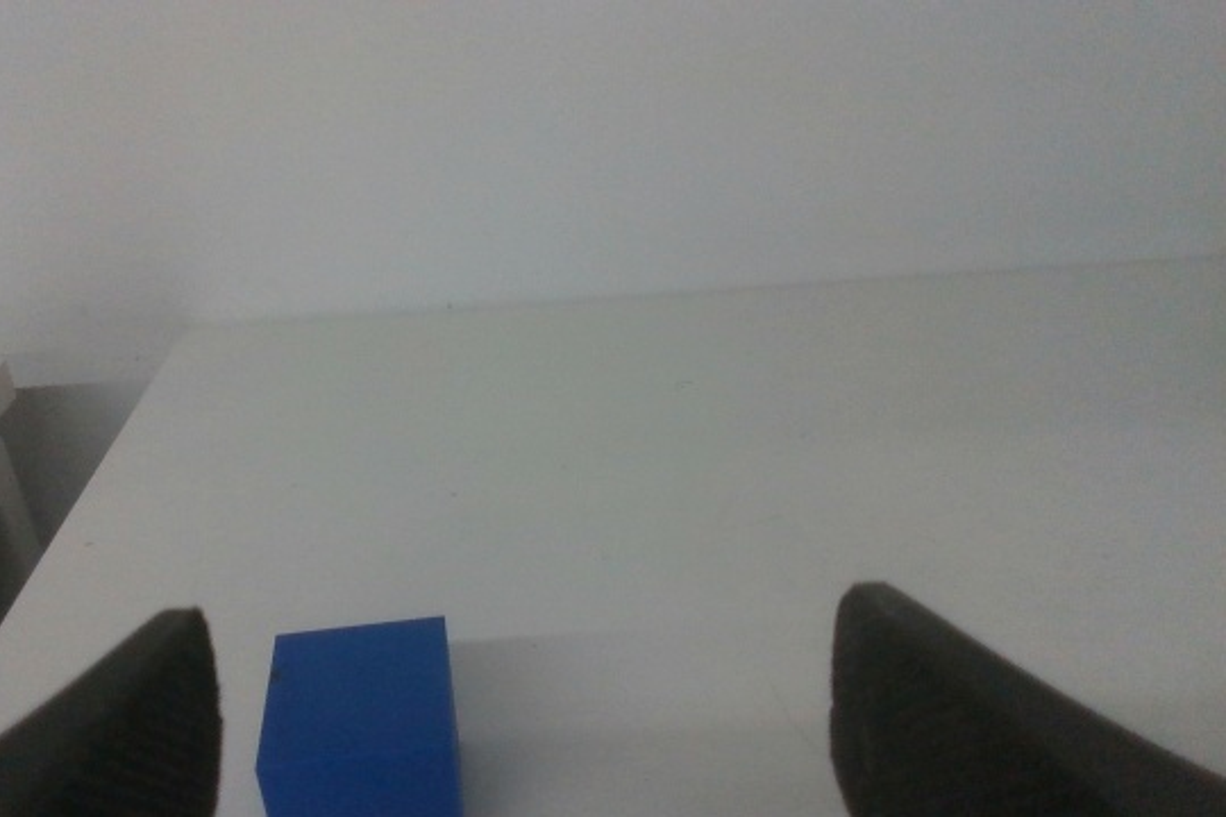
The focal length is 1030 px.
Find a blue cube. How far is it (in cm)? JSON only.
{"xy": [359, 716], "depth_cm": 28.0}
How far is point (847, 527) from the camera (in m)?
0.425
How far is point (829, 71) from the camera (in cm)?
58.5
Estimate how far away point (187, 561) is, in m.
0.441
